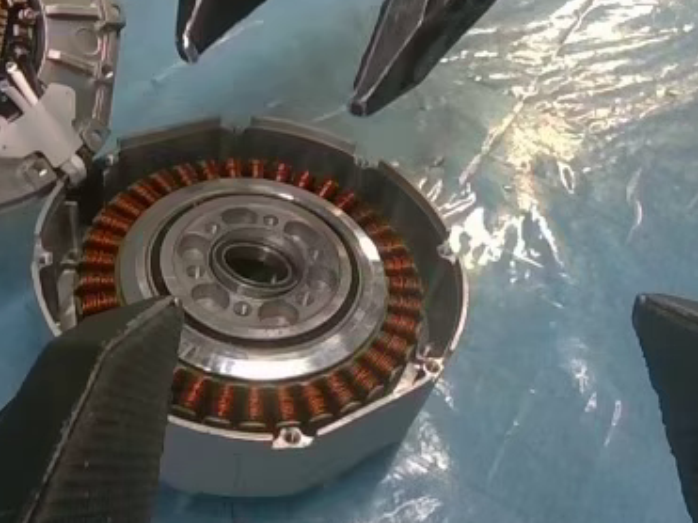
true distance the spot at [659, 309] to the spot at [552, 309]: 123mm
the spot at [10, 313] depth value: 179mm
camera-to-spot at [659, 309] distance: 99mm
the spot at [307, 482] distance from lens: 149mm
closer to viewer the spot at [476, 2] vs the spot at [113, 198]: The spot at [476, 2]
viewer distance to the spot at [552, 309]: 220mm
